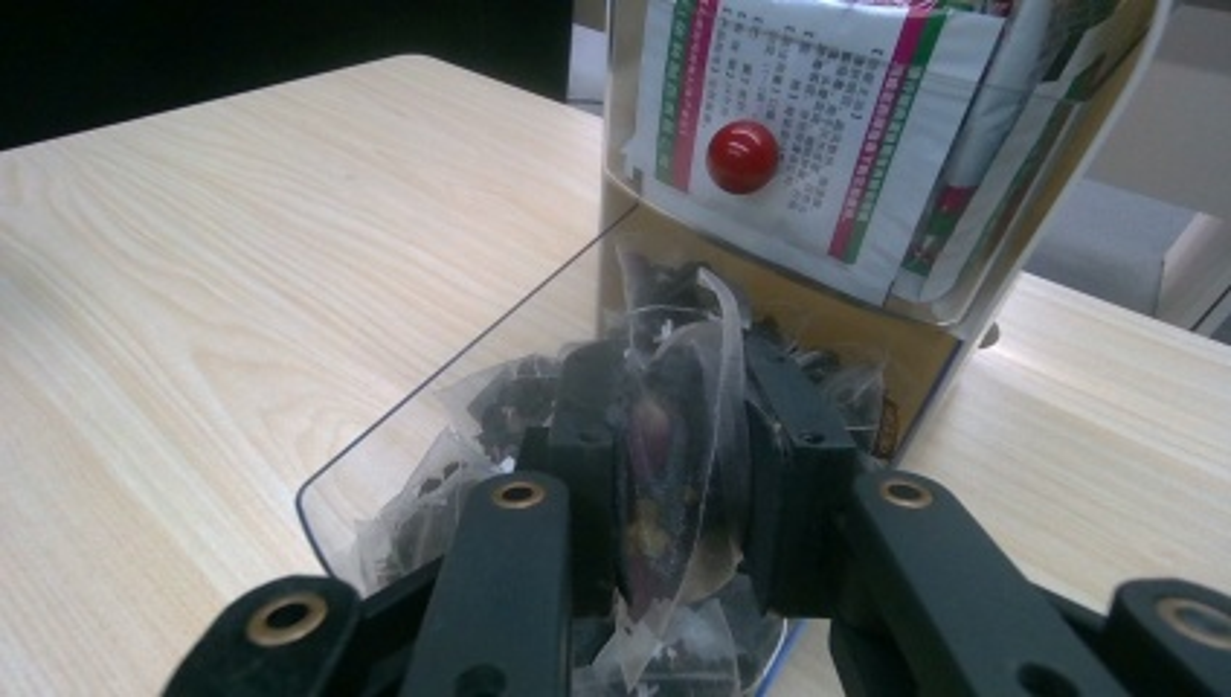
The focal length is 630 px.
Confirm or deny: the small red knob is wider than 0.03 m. No
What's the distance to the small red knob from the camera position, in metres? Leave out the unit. 0.149
